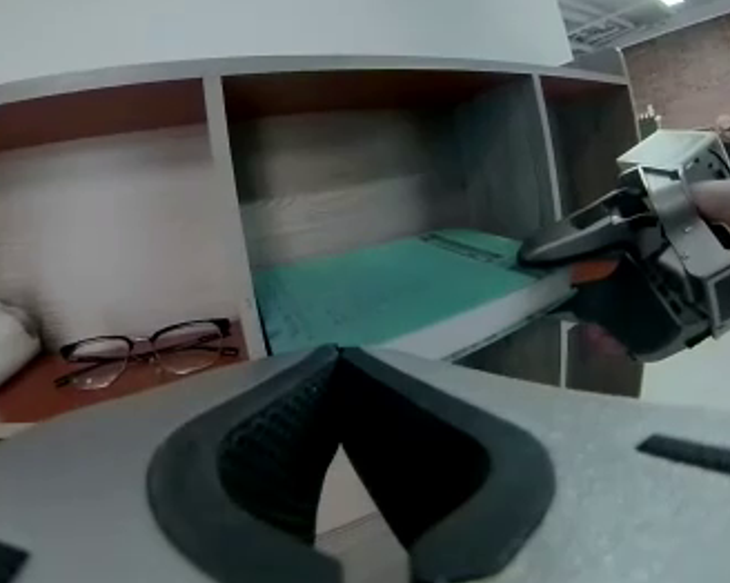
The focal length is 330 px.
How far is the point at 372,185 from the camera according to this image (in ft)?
1.200

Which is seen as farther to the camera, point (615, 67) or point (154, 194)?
point (615, 67)

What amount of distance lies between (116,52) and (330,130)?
0.784 feet

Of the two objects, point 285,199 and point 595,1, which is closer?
point 285,199

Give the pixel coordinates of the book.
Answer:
[383, 285]

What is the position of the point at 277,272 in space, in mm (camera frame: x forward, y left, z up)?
(330, 87, 17)

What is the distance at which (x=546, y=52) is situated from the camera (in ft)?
1.486

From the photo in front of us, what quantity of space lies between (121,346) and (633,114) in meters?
0.690

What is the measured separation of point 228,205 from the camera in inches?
7.29

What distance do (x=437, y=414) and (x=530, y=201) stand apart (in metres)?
0.333

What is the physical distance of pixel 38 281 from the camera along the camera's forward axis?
0.794 feet

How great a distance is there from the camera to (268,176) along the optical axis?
313 millimetres

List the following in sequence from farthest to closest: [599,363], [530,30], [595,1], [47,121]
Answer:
[595,1]
[599,363]
[530,30]
[47,121]

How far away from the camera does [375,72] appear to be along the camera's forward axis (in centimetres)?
21.5

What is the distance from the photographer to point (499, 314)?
0.747 feet

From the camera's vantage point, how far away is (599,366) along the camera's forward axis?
58.8 centimetres

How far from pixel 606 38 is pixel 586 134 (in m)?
5.434

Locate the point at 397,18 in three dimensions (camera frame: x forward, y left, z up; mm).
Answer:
(325, -48, 333)
